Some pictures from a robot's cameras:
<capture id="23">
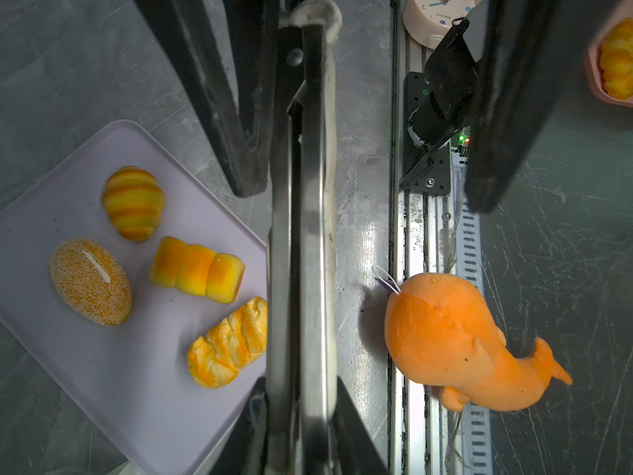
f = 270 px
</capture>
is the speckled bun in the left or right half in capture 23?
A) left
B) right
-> A) left
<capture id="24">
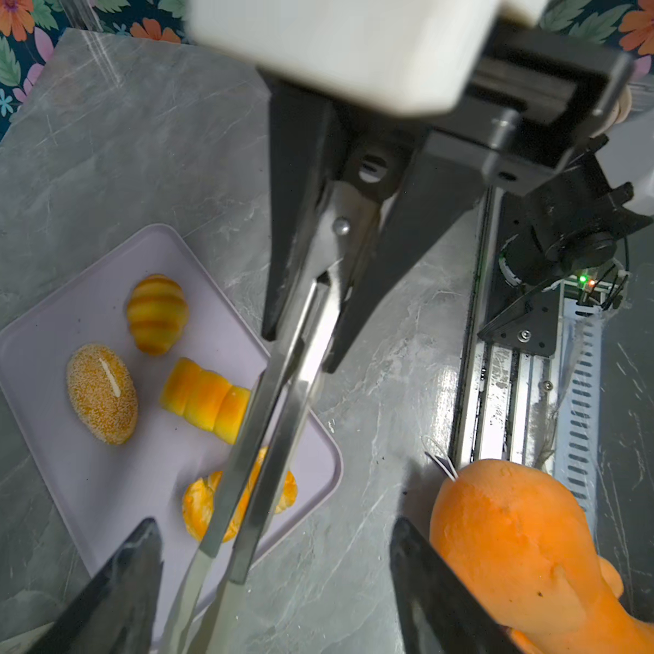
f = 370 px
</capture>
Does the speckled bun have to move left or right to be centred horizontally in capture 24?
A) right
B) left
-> A) right
